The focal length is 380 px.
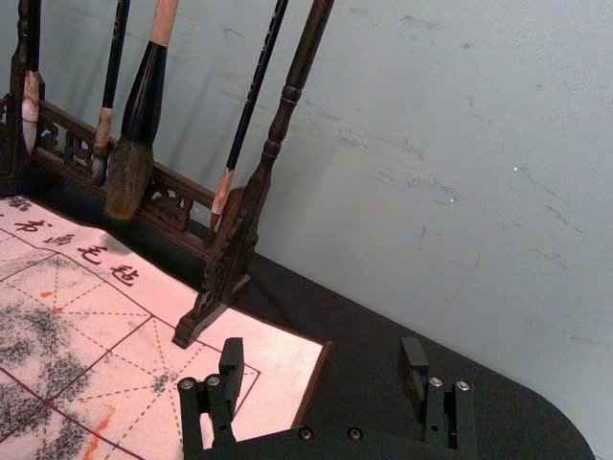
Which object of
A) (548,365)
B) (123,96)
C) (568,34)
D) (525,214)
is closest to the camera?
(568,34)

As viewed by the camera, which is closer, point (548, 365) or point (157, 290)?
point (157, 290)

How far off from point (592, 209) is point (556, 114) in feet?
0.308

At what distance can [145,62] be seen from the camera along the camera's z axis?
0.265 meters

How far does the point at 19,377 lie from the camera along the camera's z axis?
228 millimetres

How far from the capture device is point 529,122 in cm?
33.5

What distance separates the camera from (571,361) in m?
0.388

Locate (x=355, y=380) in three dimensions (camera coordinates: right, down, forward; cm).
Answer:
(4.5, 13.0, 32.4)

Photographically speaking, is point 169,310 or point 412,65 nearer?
point 169,310

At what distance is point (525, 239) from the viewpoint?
36.5 centimetres

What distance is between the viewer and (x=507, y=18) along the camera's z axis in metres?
0.317

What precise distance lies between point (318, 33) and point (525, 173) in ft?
0.780

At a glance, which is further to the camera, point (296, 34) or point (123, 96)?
point (123, 96)

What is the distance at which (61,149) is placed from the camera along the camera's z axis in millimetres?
414

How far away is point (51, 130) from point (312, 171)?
26.9 cm

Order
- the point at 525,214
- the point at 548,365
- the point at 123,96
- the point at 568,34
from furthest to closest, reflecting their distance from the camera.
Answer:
the point at 123,96, the point at 548,365, the point at 525,214, the point at 568,34

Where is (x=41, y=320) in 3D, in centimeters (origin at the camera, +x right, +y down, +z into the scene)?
(-18.5, 6.4, 26.4)

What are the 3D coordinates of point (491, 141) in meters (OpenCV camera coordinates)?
(0.174, -0.082, 0.348)

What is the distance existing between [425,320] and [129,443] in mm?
312

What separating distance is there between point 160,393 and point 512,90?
37.5 centimetres

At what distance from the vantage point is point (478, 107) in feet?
1.125

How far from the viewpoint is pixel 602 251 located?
0.349 meters

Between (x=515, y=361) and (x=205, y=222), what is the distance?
375mm
